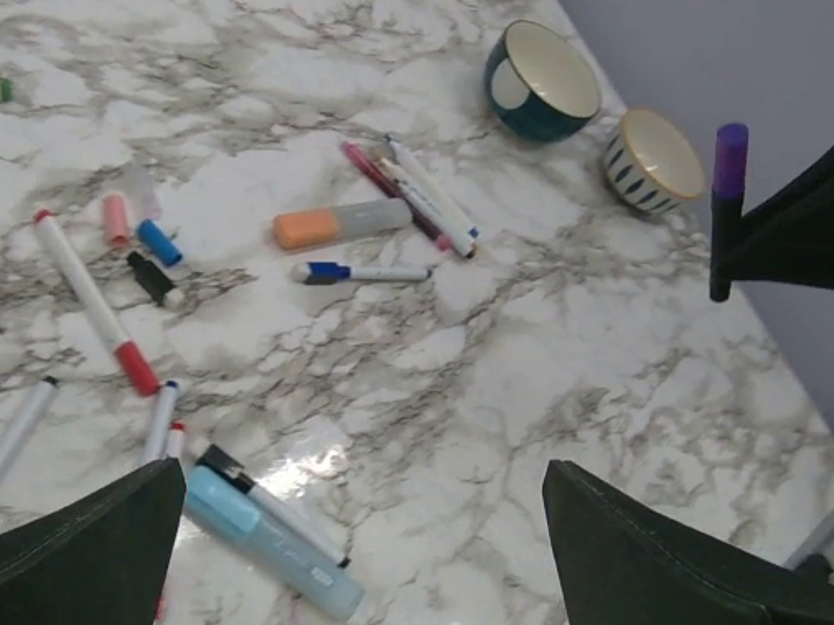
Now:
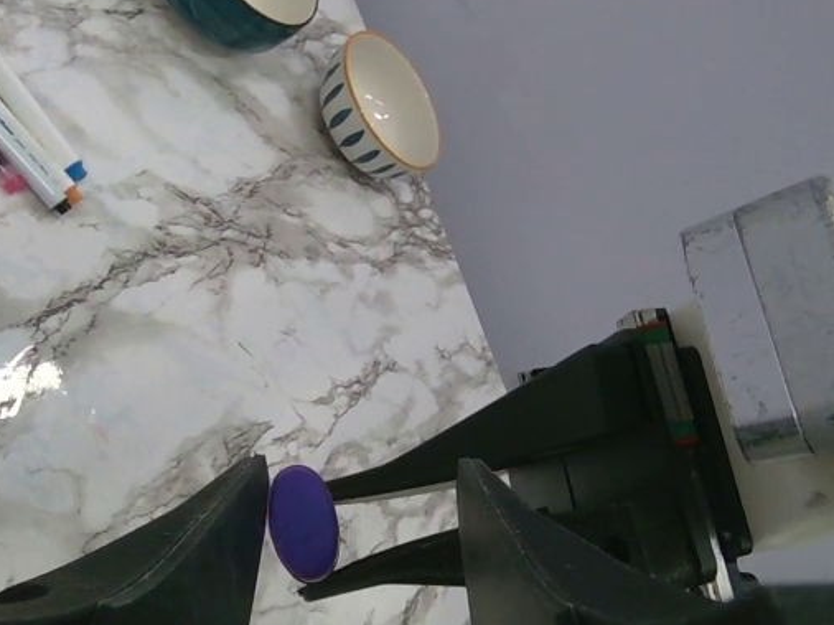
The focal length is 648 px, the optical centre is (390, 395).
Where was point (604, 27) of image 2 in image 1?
out of view
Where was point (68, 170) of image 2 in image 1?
[470, 233]
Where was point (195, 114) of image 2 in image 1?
[526, 190]
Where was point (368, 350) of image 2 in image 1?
[668, 340]
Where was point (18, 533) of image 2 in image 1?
[476, 442]
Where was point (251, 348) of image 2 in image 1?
[586, 339]
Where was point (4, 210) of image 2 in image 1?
[440, 260]
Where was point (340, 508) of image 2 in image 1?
[666, 454]
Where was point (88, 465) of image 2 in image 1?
[504, 407]
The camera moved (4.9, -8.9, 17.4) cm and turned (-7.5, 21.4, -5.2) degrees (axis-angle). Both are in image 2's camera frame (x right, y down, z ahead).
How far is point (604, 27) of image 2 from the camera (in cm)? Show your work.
Match in image 1: out of view, so can't triangulate
Depth ~ 53.7 cm
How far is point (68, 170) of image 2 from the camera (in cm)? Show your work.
Match in image 1: (470, 233)
Lens distortion: small
With the camera's turn undone = (470, 233) rotated by (7.5, -21.4, 5.2) degrees = (242, 131)
Shift in x = 242 - 68 = 174 px
Pixels from centre = 242 - 390 = -148 px
Depth = (focal length * move right - pixels from centre * move ahead) / shift = (648 * 4.9 - (-148) * 17.4) / 174 = (3175.2 - (-2575.2)) / 174 = 5750.4 / 174 = 33.0 cm
